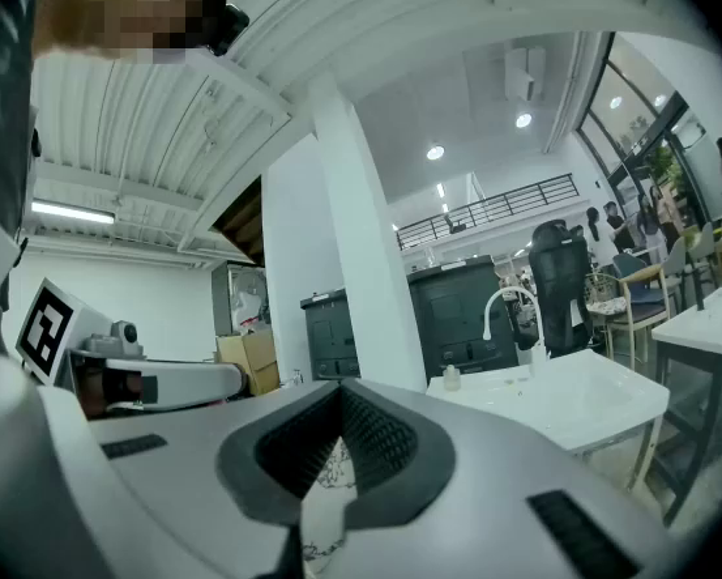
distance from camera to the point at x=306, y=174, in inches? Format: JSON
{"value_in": 68.3}
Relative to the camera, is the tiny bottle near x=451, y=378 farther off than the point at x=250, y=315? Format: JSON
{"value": false}
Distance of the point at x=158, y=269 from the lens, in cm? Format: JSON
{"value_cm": 255.8}
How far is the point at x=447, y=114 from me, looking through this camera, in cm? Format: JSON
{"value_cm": 336.8}
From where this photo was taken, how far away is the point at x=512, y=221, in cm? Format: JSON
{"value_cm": 441.2}
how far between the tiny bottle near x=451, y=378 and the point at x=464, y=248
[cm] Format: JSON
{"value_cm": 516.3}
